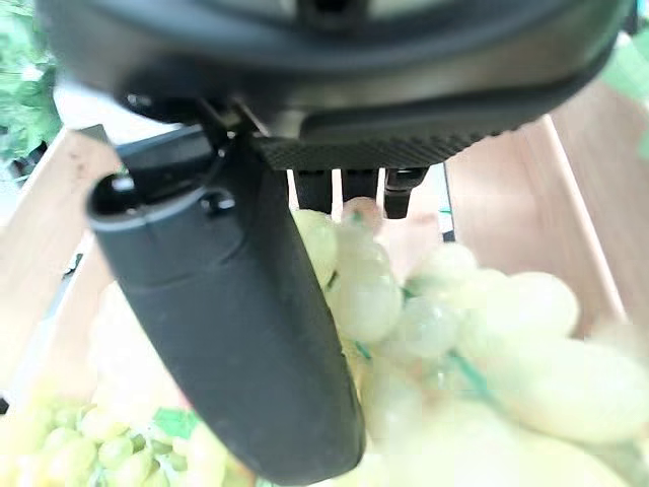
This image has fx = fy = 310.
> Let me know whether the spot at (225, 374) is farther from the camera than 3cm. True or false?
True
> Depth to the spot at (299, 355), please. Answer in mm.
That's 62mm.
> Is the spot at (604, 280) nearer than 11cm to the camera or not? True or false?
False
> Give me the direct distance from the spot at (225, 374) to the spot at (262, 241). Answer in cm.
Close to 2.8cm.
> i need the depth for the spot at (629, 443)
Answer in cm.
6.9cm, roughly.
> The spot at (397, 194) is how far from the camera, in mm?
Maybe 142mm.
